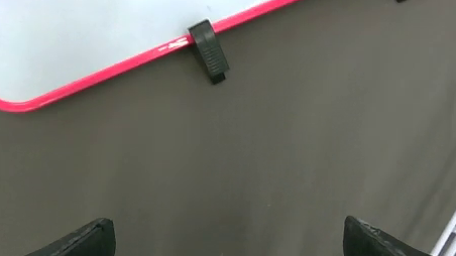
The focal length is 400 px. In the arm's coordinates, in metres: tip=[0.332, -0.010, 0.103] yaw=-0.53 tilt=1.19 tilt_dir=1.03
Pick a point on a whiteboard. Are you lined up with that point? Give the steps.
Whiteboard: at (38, 17)
Where the gripper would land, going straight down: (224, 254)
Offset right in the picture ≈ -0.103 m
Offset up in the picture ≈ 0.123 m
Picture right, in the arm's axes = (cos(yaw), sin(yaw)) = (cos(-0.53), sin(-0.53)) = (0.863, -0.506)
Picture up, in the arm's axes = (-sin(yaw), cos(yaw)) = (0.506, 0.863)
Move = offset right × picture right + offset up × picture up = -0.103 × (0.863, -0.506) + 0.123 × (0.506, 0.863) = (-0.027, 0.158) m
Goal = tip + move = (0.332, -0.010) + (-0.027, 0.158) = (0.305, 0.148) m
Length of the move = √((-0.027)² + 0.158²) = 0.160 m
Lined up (within 0.02 m)? 0.160 ≥ 0.02, so no
